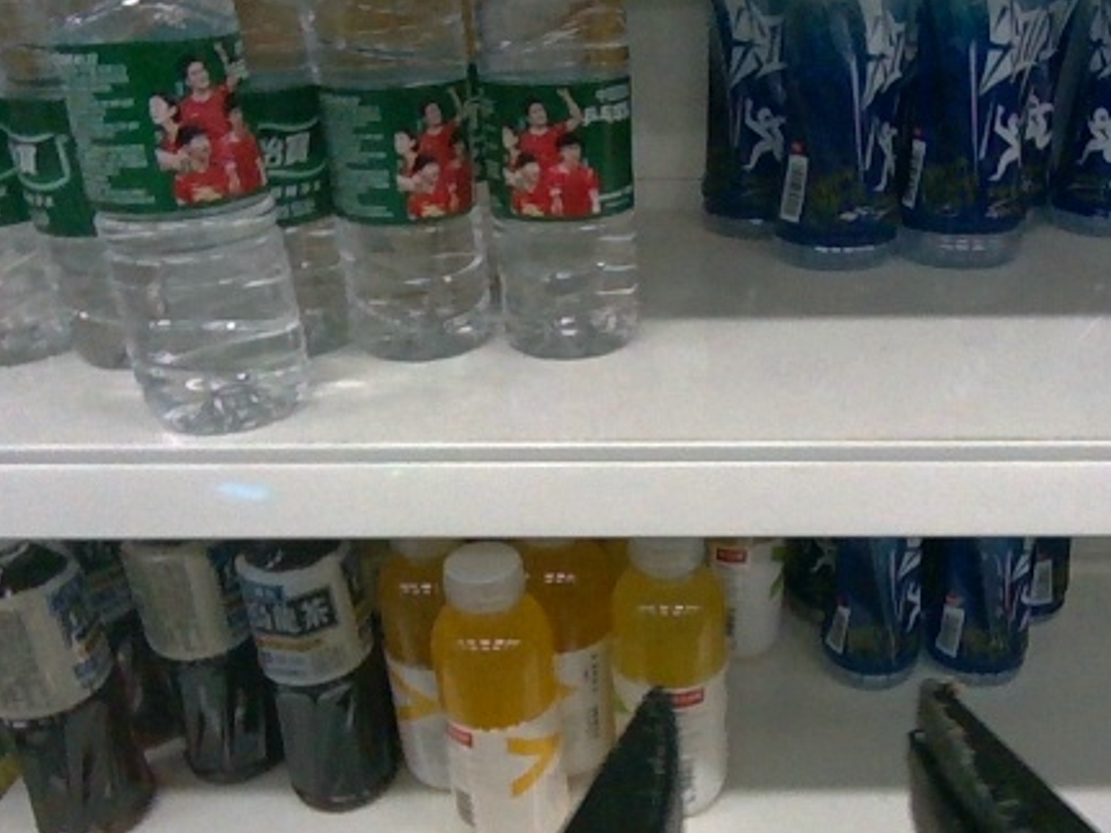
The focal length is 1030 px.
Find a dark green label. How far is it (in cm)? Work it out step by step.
Position in the image: (555, 140)
Endpoints: (489, 151), (631, 145)
Span in pixels = √((631 − 489)² + (151 − 145)²) = 142 px
True span ≈ 5.8 cm
Depth = focal length × true span ÷ span in pixels = 1030 × 5.8 ÷ 142 = 42.1 cm
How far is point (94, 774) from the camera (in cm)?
58.5
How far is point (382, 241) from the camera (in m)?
0.43
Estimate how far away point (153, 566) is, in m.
0.56
